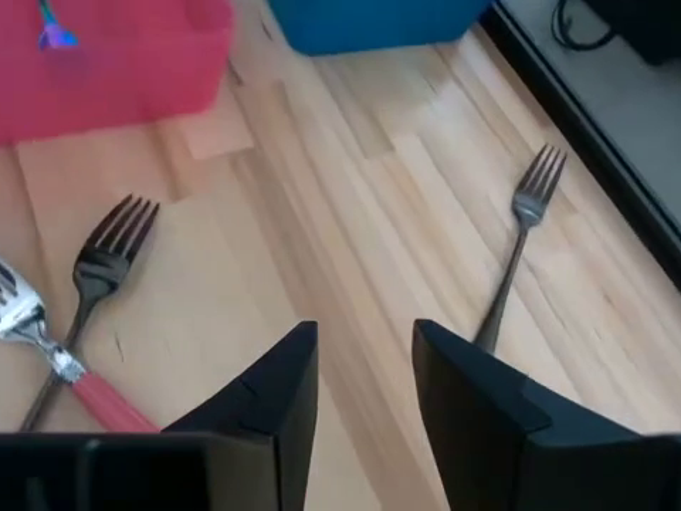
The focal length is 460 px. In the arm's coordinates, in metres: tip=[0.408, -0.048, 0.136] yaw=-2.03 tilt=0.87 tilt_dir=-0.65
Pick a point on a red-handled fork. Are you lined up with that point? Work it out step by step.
Red-handled fork: pixel (2, 310)
Spot straight below the gripper: (287, 424)
Offset right in the picture: about -0.142 m
Offset up in the picture: about 0.047 m
Picture right, in the arm's axes = (cos(yaw), sin(yaw)) = (cos(-2.03), sin(-2.03)) = (-0.443, -0.896)
Picture up, in the arm's axes = (-sin(yaw), cos(yaw)) = (0.896, -0.443)
Move = offset right * picture right + offset up * picture up = -0.142 * (-0.443, -0.896) + 0.047 * (0.896, -0.443) = (0.105, 0.106) m
New position = tip + move = (0.408, -0.048) + (0.105, 0.106) = (0.513, 0.058) m
Distance to move = sqrt(0.105^2 + 0.106^2) = 0.149 m
Lined up (within 0.02 m)? 0.149 >= 0.02, so no
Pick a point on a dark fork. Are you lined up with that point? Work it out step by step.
Dark fork: pixel (111, 247)
Spot straight below the gripper: (287, 424)
Offset right in the picture: about -0.098 m
Offset up in the picture: about 0.081 m
Picture right, in the arm's axes = (cos(yaw), sin(yaw)) = (cos(-2.03), sin(-2.03)) = (-0.443, -0.896)
Picture up, in the arm's axes = (-sin(yaw), cos(yaw)) = (0.896, -0.443)
Move = offset right * picture right + offset up * picture up = -0.098 * (-0.443, -0.896) + 0.081 * (0.896, -0.443) = (0.116, 0.052) m
New position = tip + move = (0.408, -0.048) + (0.116, 0.052) = (0.524, 0.004) m
Distance to move = sqrt(0.116^2 + 0.052^2) = 0.127 m
Lined up (within 0.02 m)? 0.127 >= 0.02, so no
